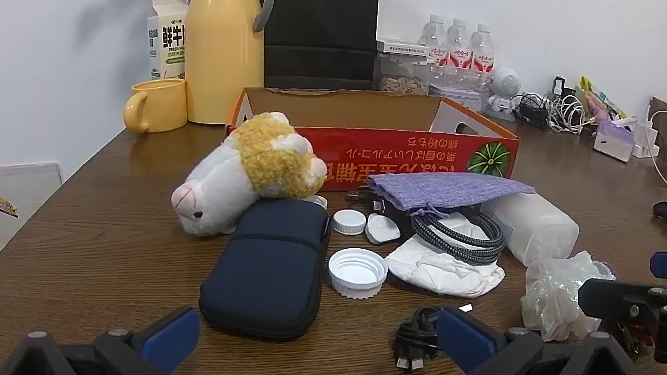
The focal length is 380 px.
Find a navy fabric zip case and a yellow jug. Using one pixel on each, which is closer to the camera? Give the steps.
Navy fabric zip case: at (261, 290), depth ≈ 22.0 cm
Yellow jug: at (224, 39), depth ≈ 53.6 cm
Compare the depths: 22.0 < 53.6
Answer: navy fabric zip case
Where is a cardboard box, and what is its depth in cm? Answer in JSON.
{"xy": [361, 132], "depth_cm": 35.9}
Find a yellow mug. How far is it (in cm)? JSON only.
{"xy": [158, 105], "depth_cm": 54.7}
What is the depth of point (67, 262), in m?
0.26
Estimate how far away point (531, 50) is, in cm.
81.3
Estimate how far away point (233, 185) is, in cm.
28.3
